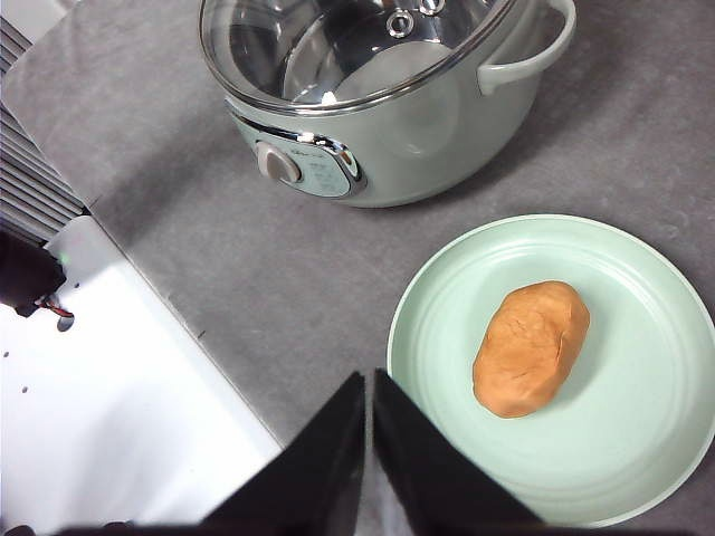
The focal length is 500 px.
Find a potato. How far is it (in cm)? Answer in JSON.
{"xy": [534, 335], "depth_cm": 30.0}
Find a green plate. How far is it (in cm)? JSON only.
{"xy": [627, 429], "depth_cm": 30.8}
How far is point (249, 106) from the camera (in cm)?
34.0
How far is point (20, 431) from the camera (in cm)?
44.9
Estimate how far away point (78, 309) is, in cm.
48.6
